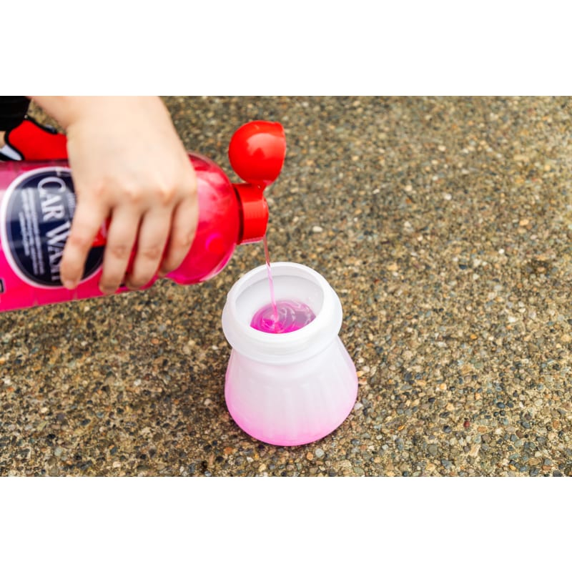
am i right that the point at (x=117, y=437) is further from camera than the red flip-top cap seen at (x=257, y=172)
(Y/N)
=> Y
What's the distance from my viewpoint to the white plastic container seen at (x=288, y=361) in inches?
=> 26.3 in
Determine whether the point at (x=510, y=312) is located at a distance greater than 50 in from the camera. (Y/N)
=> N
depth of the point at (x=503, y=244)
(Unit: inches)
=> 33.5 in
